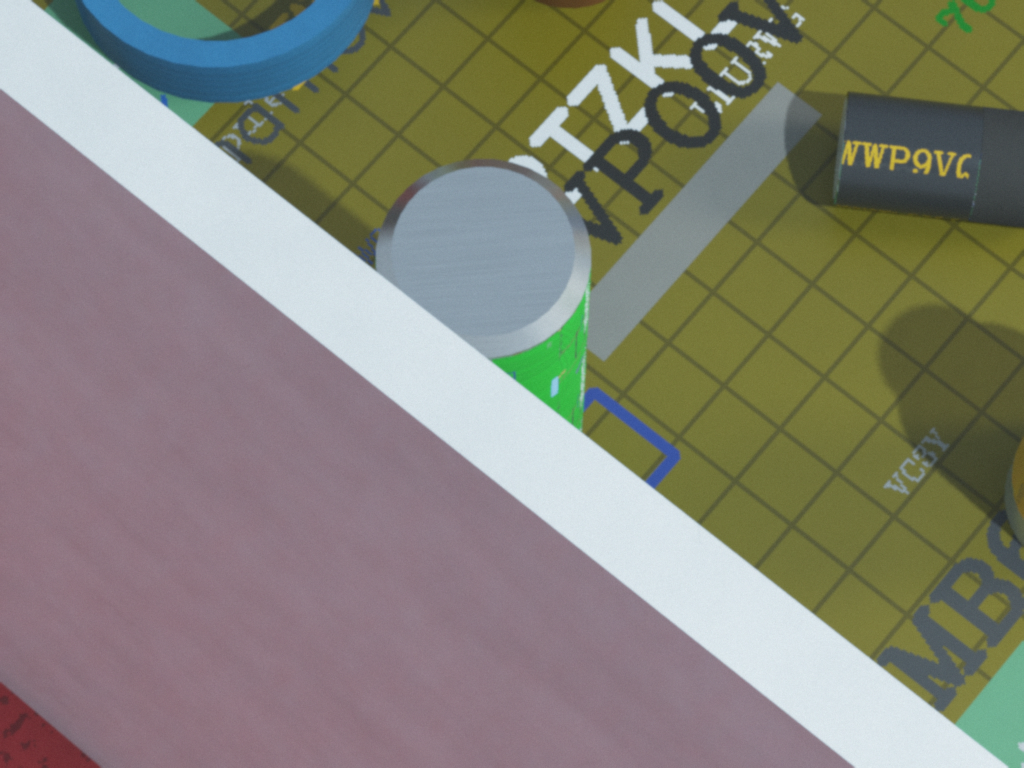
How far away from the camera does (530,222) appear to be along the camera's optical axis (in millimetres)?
818

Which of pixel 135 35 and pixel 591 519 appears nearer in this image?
pixel 591 519

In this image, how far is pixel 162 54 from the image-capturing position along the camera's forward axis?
37.65 inches

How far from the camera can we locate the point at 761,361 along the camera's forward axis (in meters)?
0.949

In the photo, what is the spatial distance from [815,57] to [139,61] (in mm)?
198

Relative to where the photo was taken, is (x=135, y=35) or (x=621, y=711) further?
(x=135, y=35)

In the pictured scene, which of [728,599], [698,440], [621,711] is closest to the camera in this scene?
[728,599]

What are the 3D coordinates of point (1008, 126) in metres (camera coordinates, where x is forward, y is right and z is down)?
(0.939, 0.140, -0.073)

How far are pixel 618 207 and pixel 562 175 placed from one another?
19 mm

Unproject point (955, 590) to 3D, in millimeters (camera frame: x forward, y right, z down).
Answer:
(925, 123, 57)

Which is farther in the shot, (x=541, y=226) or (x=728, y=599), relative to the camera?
(x=541, y=226)

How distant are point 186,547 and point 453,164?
0.229 meters

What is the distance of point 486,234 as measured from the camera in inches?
32.18

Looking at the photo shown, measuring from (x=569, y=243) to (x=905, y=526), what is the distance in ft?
0.549

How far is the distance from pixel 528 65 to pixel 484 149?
0.030 metres

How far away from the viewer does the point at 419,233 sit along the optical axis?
81.7 centimetres

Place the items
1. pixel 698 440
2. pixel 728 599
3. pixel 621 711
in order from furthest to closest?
pixel 698 440, pixel 621 711, pixel 728 599

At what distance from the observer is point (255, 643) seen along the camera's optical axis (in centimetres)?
106.0

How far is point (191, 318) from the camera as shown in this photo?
780 millimetres

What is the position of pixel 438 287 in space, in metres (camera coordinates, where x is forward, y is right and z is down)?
(0.812, -0.018, -0.024)

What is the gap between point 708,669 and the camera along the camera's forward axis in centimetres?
70.3

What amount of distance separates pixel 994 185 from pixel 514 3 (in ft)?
0.509

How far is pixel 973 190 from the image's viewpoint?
0.938 m
